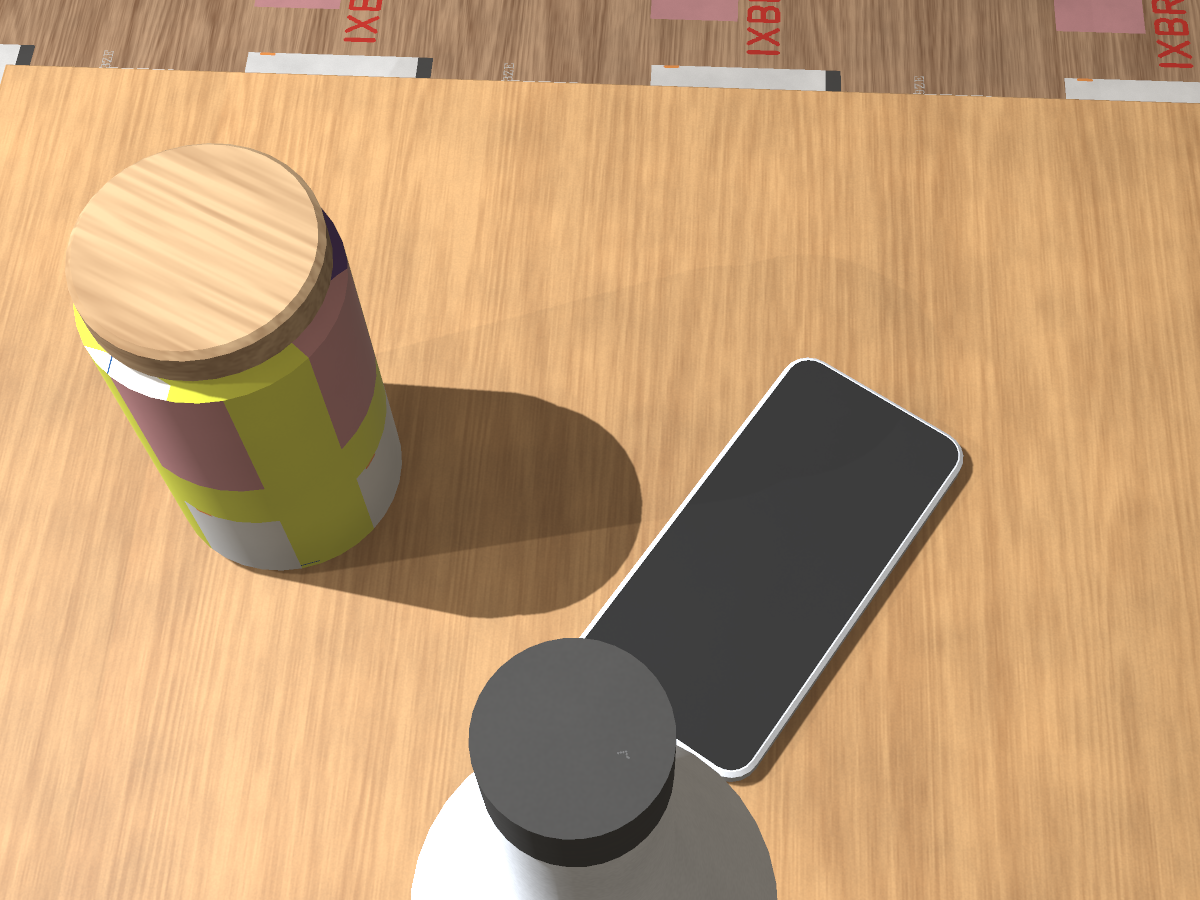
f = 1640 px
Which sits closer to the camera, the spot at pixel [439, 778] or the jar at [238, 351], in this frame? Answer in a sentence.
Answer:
That would be the jar at [238, 351].
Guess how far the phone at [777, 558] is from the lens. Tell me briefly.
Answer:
Depth: 56.6 cm.
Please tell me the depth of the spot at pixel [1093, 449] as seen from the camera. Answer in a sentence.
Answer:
It's roughly 59.1 cm from the lens.
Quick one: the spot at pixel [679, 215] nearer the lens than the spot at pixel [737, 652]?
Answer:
Nope.
